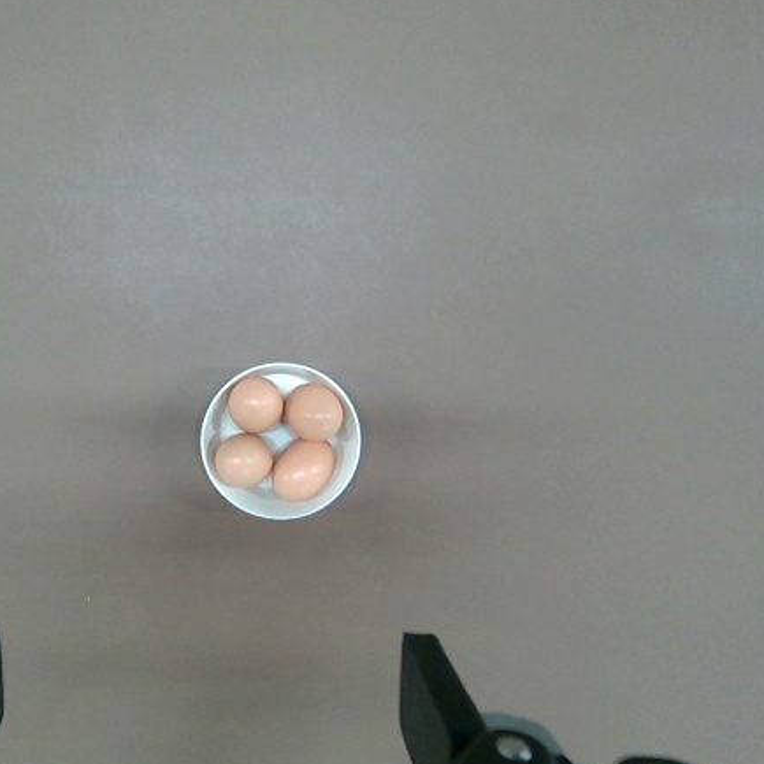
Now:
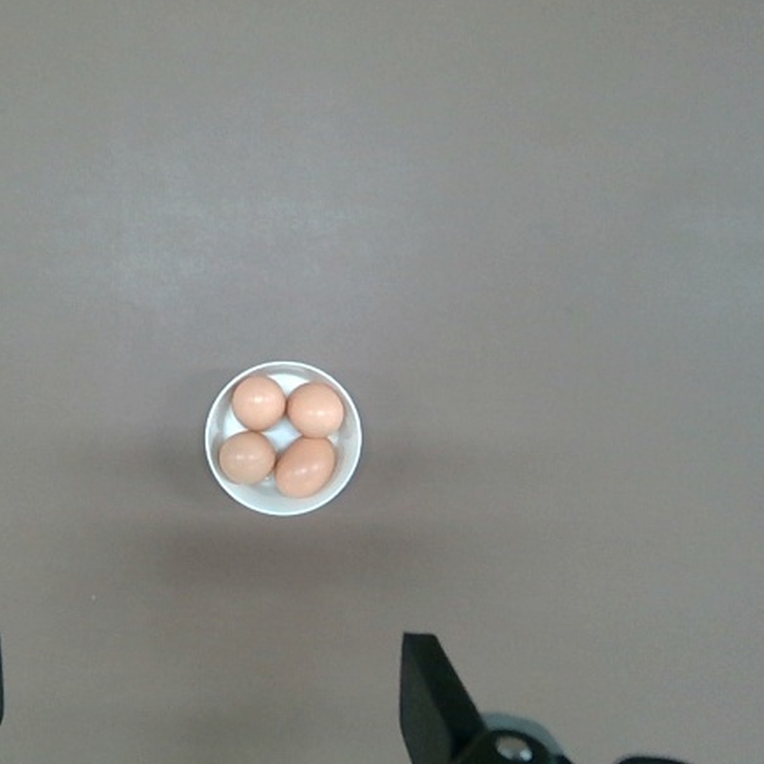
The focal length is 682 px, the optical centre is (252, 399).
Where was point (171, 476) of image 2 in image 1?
[167, 477]
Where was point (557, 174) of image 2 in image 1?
[566, 166]
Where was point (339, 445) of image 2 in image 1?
[338, 447]
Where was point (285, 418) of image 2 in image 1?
[283, 420]
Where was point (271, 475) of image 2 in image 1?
[268, 477]
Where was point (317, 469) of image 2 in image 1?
[315, 472]
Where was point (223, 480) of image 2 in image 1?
[219, 484]
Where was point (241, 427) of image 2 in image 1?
[238, 429]
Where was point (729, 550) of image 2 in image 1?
[734, 550]
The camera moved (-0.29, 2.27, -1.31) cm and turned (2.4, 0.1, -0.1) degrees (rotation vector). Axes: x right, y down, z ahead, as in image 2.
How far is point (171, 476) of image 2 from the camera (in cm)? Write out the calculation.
Same point in image 1: (167, 477)
Lens distortion: small
Without the rotation = (167, 477) rotated by (-2.4, -0.1, 0.1) degrees = (165, 506)
Parallax in y = 506 - 476 = 30 px
Pixels from centre = 506 - 399 = 107 px
Depth = (focal length * move down - pixels from centre * move ahead) / parallax = (682 * 2.27 - 107 * (-1.31)) / 30 = (1548.14 - (-140.17)) / 30 = 1688.31 / 30 = 56.3 cm
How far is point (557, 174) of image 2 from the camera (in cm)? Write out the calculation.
Same point in image 1: (566, 166)
Lens distortion: small
Without the rotation = (566, 166) rotated by (-2.4, -0.1, 0.1) degrees = (561, 198)
Parallax in y = 198 - 174 = 24 px
Pixels from centre = 198 - 399 = -201 px
Depth = (focal length * move down - pixels from centre * move ahead) / parallax = (682 * 2.27 - (-201) * (-1.31)) / 24 = (1548.14 - 263.31) / 24 = 1284.83 / 24 = 53.5 cm
